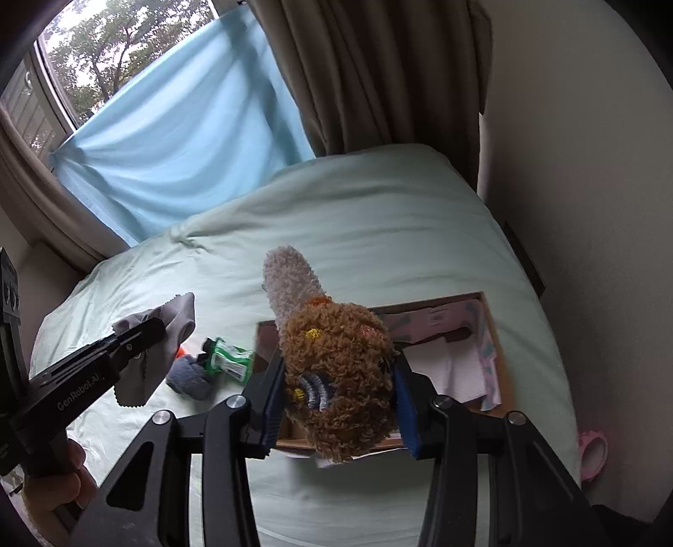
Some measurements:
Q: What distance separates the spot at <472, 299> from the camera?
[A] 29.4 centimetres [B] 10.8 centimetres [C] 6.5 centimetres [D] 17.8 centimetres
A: A
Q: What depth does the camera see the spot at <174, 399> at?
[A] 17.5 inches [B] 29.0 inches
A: A
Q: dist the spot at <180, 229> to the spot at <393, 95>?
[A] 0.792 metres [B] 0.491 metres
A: A
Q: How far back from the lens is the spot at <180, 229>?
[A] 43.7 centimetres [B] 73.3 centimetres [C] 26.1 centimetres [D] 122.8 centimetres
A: B
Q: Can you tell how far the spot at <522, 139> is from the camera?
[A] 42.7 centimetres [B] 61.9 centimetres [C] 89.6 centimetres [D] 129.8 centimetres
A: A
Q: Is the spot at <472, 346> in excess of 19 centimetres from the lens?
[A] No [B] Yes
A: B
